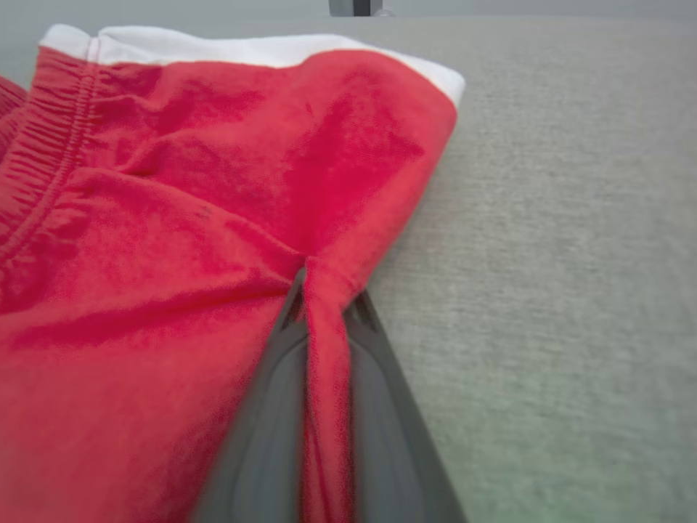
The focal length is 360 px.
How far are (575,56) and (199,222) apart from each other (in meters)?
0.195

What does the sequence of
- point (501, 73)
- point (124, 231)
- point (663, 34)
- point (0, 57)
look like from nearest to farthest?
point (124, 231)
point (501, 73)
point (663, 34)
point (0, 57)

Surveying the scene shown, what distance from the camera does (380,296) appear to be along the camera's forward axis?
0.098m

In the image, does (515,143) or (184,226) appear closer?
(184,226)

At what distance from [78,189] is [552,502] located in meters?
0.170

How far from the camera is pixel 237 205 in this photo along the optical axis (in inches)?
4.70

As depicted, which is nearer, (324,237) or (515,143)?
(324,237)

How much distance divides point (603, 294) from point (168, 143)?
0.148 meters

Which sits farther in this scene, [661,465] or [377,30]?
[377,30]

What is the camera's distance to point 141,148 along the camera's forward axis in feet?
0.438

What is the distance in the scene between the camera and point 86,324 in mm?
96

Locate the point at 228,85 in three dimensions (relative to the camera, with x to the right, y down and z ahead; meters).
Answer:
(-0.046, -0.067, 0.137)

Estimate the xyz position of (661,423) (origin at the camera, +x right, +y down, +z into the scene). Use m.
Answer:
(0.069, 0.036, 0.075)

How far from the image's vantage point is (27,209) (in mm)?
119

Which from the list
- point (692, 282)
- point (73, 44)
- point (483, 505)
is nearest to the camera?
point (483, 505)

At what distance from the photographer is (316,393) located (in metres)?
0.070

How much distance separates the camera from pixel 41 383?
8.7cm

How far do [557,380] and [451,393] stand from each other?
25 mm

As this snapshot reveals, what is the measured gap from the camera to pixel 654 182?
0.119 metres

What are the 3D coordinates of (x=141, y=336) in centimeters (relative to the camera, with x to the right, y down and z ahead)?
(-5.9, 2.1, 9.6)

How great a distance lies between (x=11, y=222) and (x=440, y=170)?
150mm

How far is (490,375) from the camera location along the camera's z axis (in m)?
0.083

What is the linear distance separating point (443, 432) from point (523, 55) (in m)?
0.188
